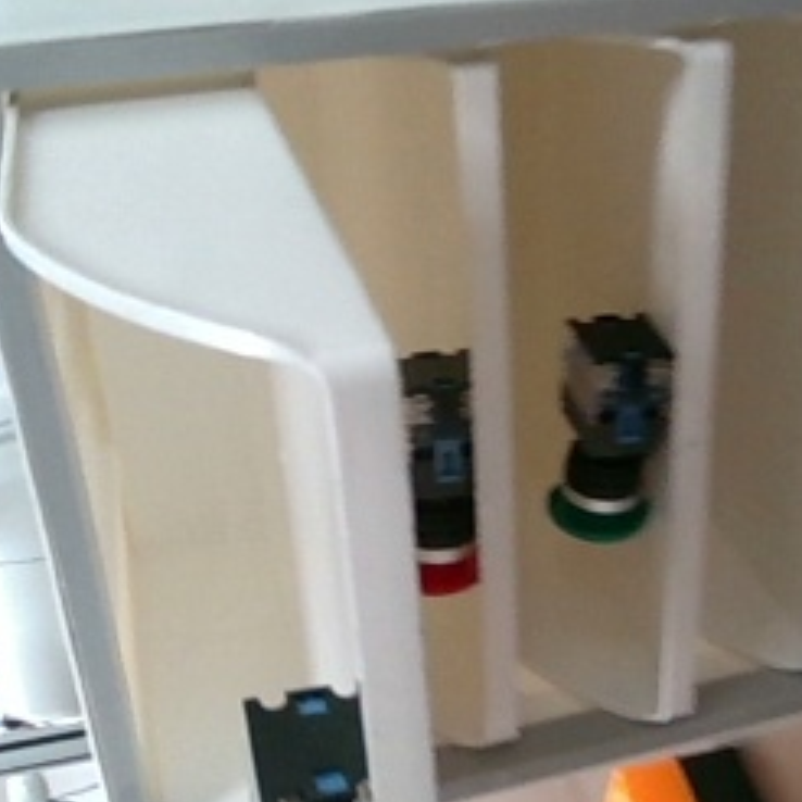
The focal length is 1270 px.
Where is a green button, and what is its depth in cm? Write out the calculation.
Pixel: (608, 438)
Edge pixels: (598, 544), (626, 317)
Span in the image = √((626 - 598)² + (544 - 317)²) = 229 px
Physical span ≈ 8.2 cm
Depth = focal length · physical span / span in the image = 1270 · 8.2 / 229 = 45.5 cm
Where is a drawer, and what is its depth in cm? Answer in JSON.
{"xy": [366, 467], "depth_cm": 20.3}
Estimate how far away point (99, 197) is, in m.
0.255
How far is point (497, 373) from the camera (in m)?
0.386
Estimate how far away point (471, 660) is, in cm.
44.9
